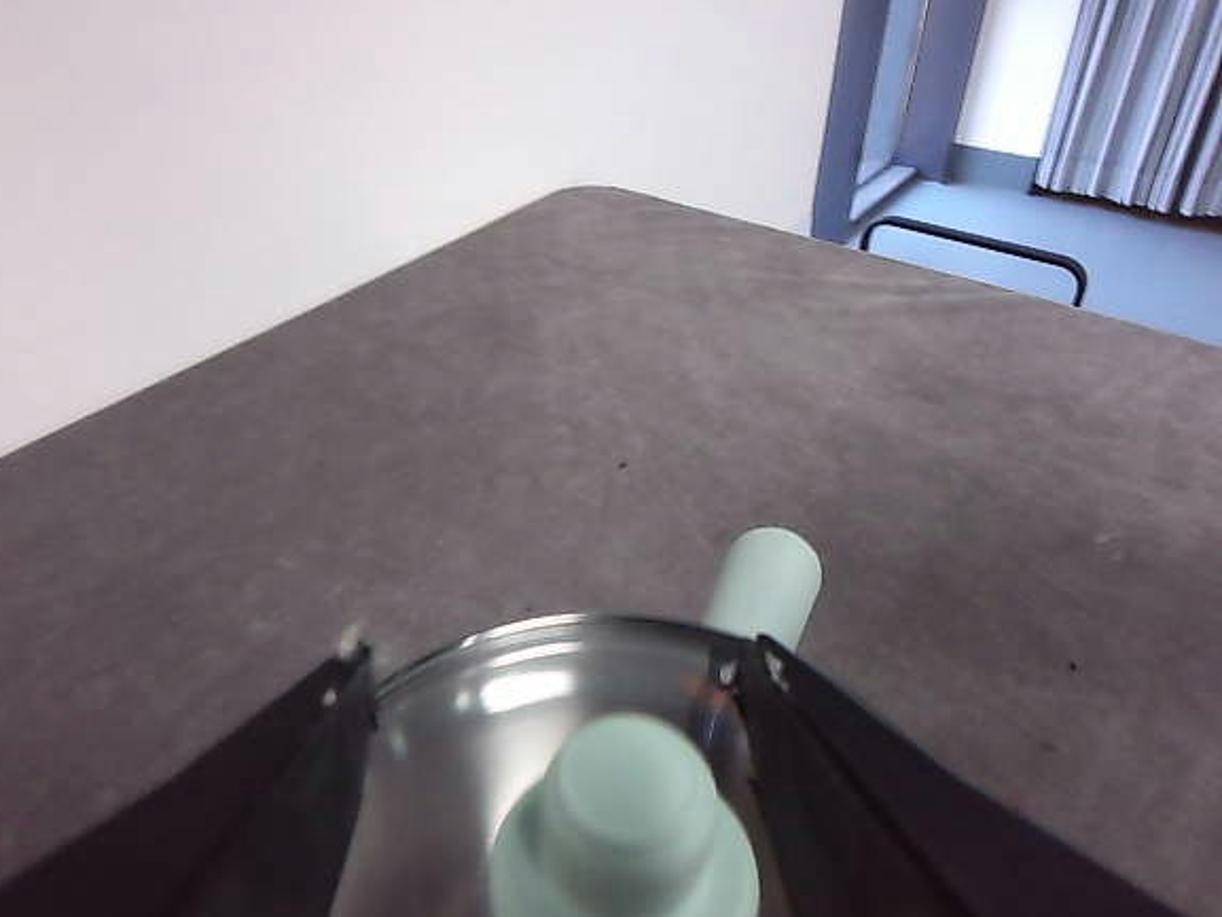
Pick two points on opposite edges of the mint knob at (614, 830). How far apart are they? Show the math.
Actual size ≈ 4.6 cm
Edge pixels: (500, 830), (746, 830)
Size in pixels = 746 − 500 = 246 px
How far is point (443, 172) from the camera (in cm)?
76.5
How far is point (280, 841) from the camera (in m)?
0.09
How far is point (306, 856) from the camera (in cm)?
9.7
